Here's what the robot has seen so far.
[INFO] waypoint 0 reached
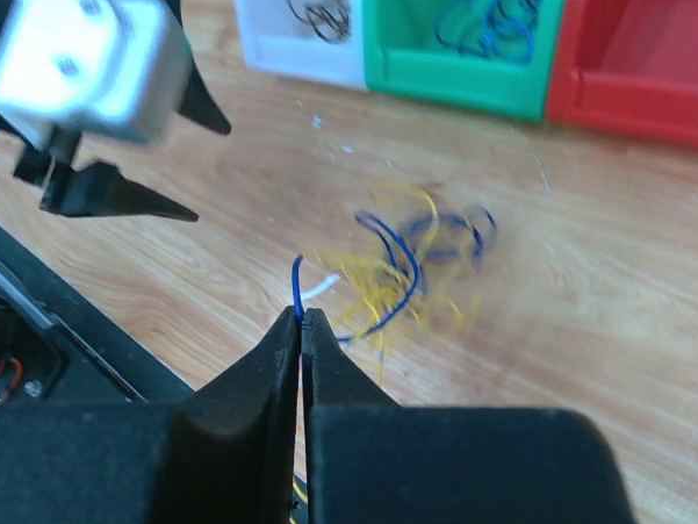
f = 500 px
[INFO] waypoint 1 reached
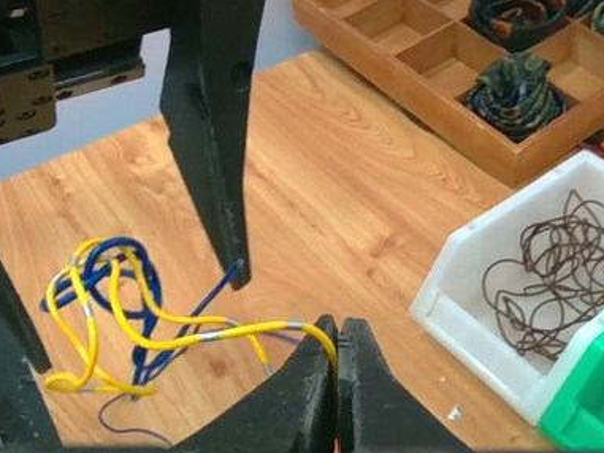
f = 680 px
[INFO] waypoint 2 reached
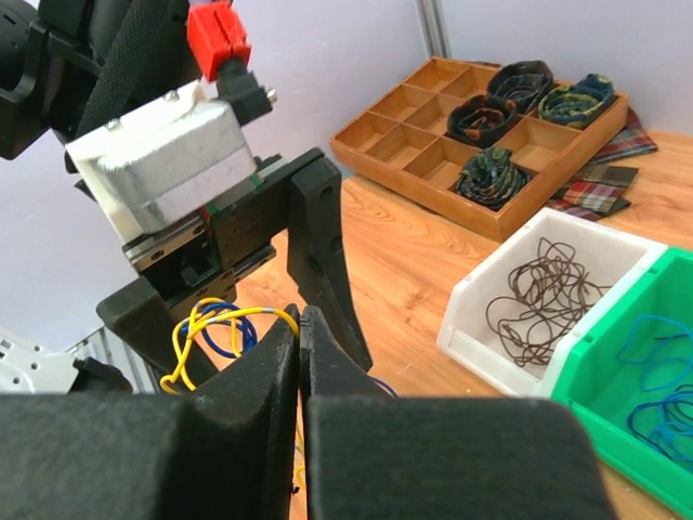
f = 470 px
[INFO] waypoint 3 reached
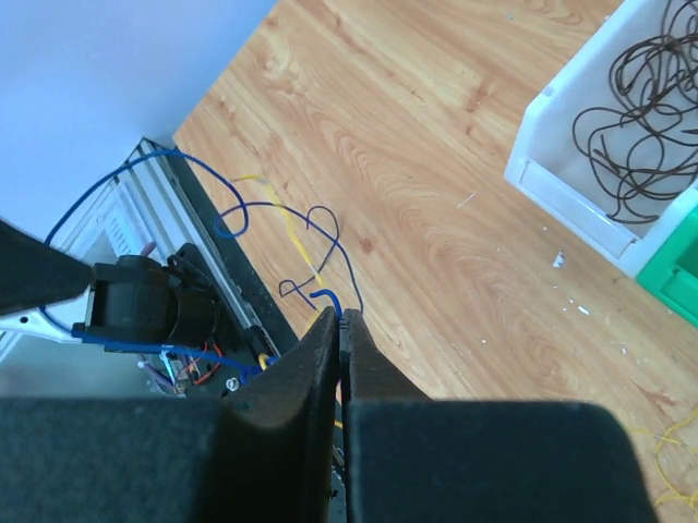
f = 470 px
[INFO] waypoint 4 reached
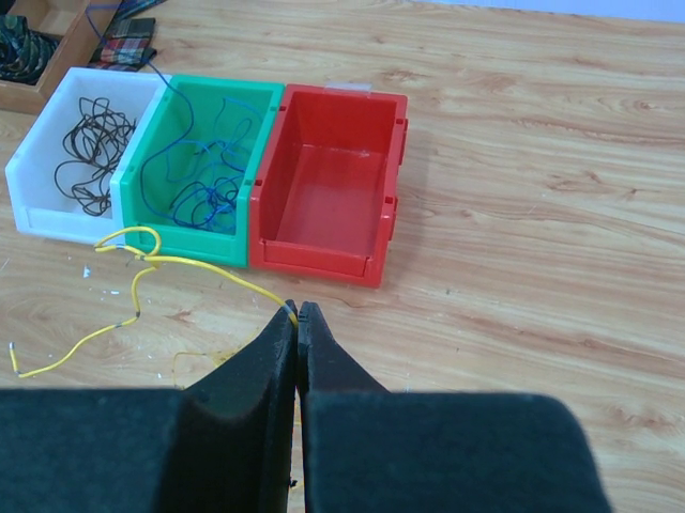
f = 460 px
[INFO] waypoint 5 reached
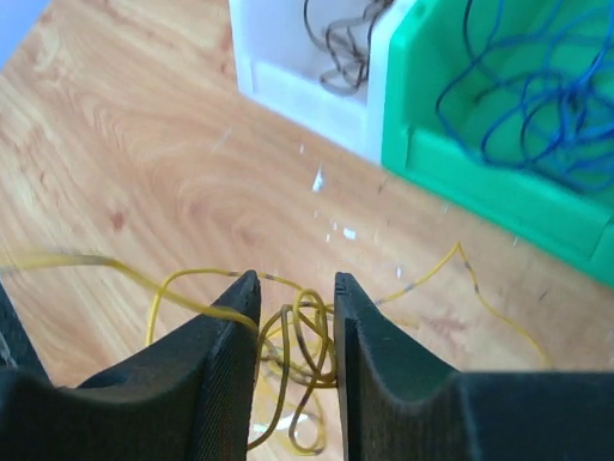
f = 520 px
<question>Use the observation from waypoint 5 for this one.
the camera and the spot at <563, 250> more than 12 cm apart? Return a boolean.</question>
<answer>True</answer>
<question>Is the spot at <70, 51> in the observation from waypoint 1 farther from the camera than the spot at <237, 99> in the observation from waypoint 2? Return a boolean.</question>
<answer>True</answer>
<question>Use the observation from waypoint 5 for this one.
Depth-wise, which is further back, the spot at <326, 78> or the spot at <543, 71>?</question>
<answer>The spot at <326, 78></answer>
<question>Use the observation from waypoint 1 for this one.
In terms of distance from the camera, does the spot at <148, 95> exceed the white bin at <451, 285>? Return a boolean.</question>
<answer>True</answer>
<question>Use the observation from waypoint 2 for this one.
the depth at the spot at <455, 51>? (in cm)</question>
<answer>Roughly 86.9 cm</answer>
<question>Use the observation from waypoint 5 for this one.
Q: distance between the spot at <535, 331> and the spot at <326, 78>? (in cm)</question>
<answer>Roughly 19.2 cm</answer>
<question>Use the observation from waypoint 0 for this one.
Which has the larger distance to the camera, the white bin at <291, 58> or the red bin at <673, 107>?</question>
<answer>The white bin</answer>
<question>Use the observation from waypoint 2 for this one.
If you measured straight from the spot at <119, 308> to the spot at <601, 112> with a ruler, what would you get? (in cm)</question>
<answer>Roughly 64.3 cm</answer>
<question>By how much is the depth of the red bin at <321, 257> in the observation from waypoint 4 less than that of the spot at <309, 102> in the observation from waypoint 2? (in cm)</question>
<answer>38.8 cm</answer>
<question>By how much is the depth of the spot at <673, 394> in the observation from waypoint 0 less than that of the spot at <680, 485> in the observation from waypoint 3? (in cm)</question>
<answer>4.9 cm</answer>
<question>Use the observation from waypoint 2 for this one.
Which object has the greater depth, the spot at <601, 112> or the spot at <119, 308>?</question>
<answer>The spot at <601, 112></answer>
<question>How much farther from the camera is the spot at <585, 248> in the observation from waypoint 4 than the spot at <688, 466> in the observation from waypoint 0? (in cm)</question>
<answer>20.9 cm</answer>
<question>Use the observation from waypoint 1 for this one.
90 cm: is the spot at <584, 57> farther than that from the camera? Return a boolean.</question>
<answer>False</answer>
